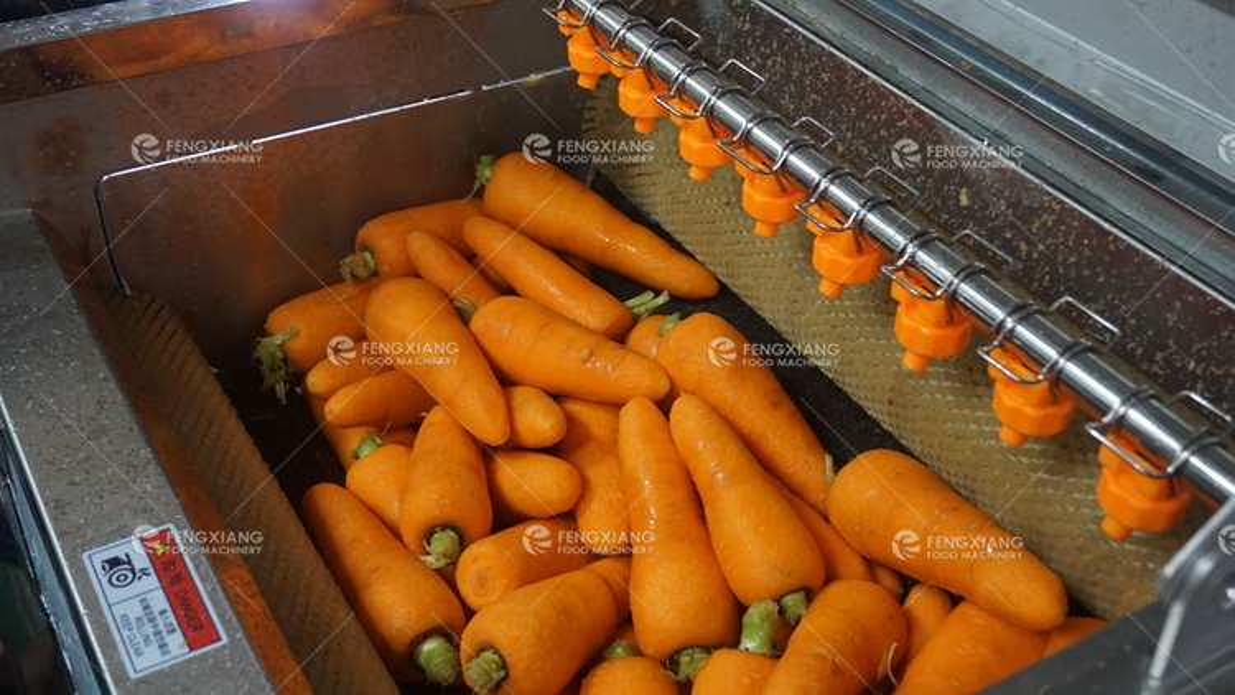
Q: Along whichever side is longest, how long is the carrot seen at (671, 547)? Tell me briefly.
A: Around 16.7 centimetres long.
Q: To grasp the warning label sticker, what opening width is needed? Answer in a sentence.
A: I'd estimate 6.7 centimetres.
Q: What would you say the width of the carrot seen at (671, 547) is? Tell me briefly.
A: Somewhere near 4.8 centimetres.
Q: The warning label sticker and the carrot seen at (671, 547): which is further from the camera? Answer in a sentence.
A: The carrot, it's more distant.
